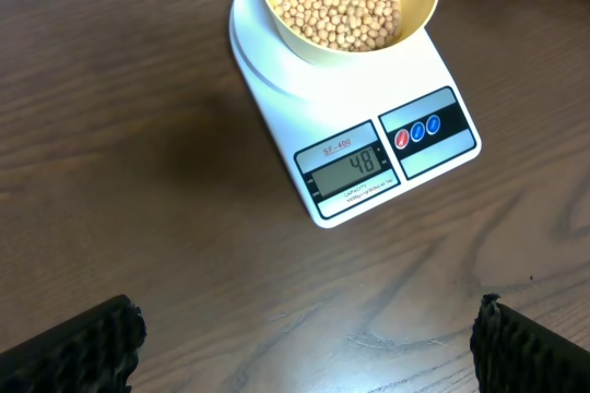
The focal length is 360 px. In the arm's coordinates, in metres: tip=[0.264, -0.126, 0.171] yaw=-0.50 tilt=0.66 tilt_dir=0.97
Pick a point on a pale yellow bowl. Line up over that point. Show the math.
Pale yellow bowl: pixel (337, 59)
Spot straight below the gripper: (290, 288)
Offset right in the image ≈ 0.024 m
Offset up in the image ≈ 0.145 m
Image right, in the arm's axes = (cos(yaw), sin(yaw)) = (cos(-0.50), sin(-0.50)) = (0.878, -0.479)
Image up, in the arm's axes = (-sin(yaw), cos(yaw)) = (0.479, 0.878)
Move = offset right × image right + offset up × image up = 0.024 × (0.878, -0.479) + 0.145 × (0.479, 0.878) = (0.091, 0.116) m
Goal = tip + move = (0.264, -0.126) + (0.091, 0.116) = (0.355, -0.010) m
Length of the move = √(0.091² + 0.116²) = 0.147 m
Lined up already (within 0.02 m)? 0.147 ≥ 0.02, so no
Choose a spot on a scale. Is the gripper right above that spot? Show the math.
Scale: pixel (368, 120)
Spot straight below the gripper: (290, 288)
Offset right in the image ≈ 0.057 m
Offset up in the image ≈ 0.128 m
Image right, in the arm's axes = (cos(yaw), sin(yaw)) = (cos(-0.50), sin(-0.50)) = (0.878, -0.479)
Image up, in the arm's axes = (-sin(yaw), cos(yaw)) = (0.479, 0.878)
Move = offset right × image right + offset up × image up = 0.057 × (0.878, -0.479) + 0.128 × (0.479, 0.878) = (0.111, 0.085) m
Goal = tip + move = (0.264, -0.126) + (0.111, 0.085) = (0.375, -0.041) m
Length of the move = √(0.111² + 0.085²) = 0.140 m
Lined up (within 0.02 m)? 0.140 ≥ 0.02, so no
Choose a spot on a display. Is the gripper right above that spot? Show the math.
Display: pixel (358, 164)
Spot straight below the gripper: (290, 288)
Offset right in the image ≈ 0.049 m
Offset up in the image ≈ 0.094 m
Image right, in the arm's axes = (cos(yaw), sin(yaw)) = (cos(-0.50), sin(-0.50)) = (0.878, -0.479)
Image up, in the arm's axes = (-sin(yaw), cos(yaw)) = (0.479, 0.878)
Move = offset right × image right + offset up × image up = 0.049 × (0.878, -0.479) + 0.094 × (0.479, 0.878) = (0.088, 0.059) m
Goal = tip + move = (0.264, -0.126) + (0.088, 0.059) = (0.352, -0.067) m
Length of the move = √(0.088² + 0.059²) = 0.106 m
Lined up (within 0.02 m)? 0.106 ≥ 0.02, so no
